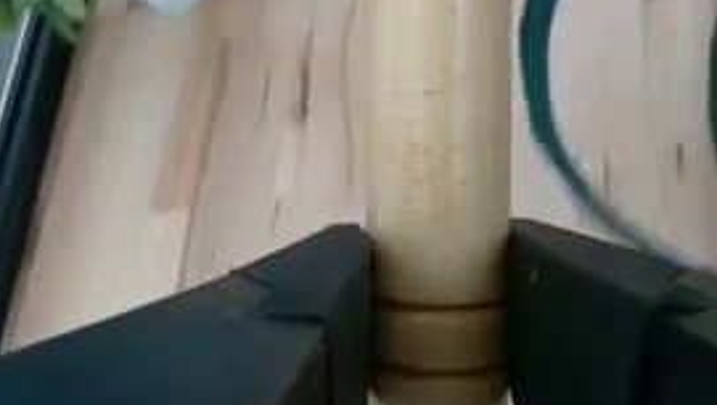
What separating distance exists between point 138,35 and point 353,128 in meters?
0.144

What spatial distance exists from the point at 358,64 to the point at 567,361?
0.316 m

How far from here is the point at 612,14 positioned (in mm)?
349

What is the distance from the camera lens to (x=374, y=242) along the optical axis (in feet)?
0.331

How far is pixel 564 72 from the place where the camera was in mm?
350

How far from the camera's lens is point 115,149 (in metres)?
0.429

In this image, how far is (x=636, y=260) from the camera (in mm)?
85

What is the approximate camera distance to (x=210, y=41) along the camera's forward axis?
0.428 meters

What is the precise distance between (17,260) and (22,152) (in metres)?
0.055

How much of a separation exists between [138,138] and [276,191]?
0.088 m

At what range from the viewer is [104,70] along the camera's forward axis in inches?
17.70

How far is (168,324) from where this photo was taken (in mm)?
67

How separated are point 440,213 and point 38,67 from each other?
0.400 metres

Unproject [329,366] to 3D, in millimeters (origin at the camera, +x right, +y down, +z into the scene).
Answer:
(-3, 14, 76)

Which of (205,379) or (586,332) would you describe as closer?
(205,379)

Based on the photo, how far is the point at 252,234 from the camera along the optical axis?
381 millimetres

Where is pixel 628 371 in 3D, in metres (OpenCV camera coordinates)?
(0.022, 0.013, 0.071)

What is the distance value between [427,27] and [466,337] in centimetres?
3.5

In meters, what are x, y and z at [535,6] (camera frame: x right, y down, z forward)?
(0.045, -0.050, 0.215)
